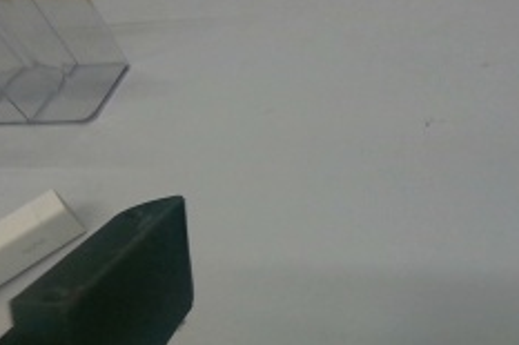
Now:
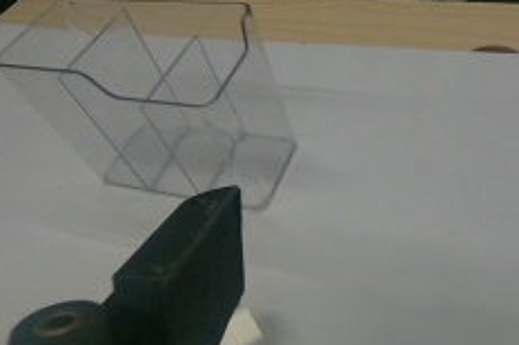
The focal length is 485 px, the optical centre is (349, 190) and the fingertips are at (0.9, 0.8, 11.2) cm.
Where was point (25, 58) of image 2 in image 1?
out of view
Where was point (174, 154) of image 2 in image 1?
[5, 92]
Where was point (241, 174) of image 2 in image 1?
[70, 97]
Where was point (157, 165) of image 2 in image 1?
out of view
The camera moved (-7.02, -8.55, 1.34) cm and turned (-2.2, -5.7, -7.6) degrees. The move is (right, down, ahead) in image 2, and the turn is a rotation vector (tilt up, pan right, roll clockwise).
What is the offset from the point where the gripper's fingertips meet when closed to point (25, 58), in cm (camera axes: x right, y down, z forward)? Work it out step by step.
Match in image 1: out of view, so can't triangulate
Depth ≈ 26.6 cm
Right of the camera ≈ -18.0 cm
Down from the camera ≈ -7.3 cm
Offset = (right, down, depth) - fingertips = (-18.0, -7.3, 26.6) - (0.9, 0.8, 11.2) = (-18.9, -8.1, 15.4) cm
Between the fingers? no
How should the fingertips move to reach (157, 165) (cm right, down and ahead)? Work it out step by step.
Match in image 1: out of view, so can't triangulate
Depth ≈ 29.4 cm
Right of the camera = (x - centre x) · depth / focal length = (157 - 349) · 29.4 / 485 = -11.6 cm
Down from the camera = (y - centre y) · depth / focal length = (165 - 190) · 29.4 / 485 = -1.5 cm
Offset = (right, down, depth) - fingertips = (-11.6, -1.5, 29.4) - (0.9, 0.8, 11.2) = (-12.5, -2.3, 18.2) cm
Between the fingers? no
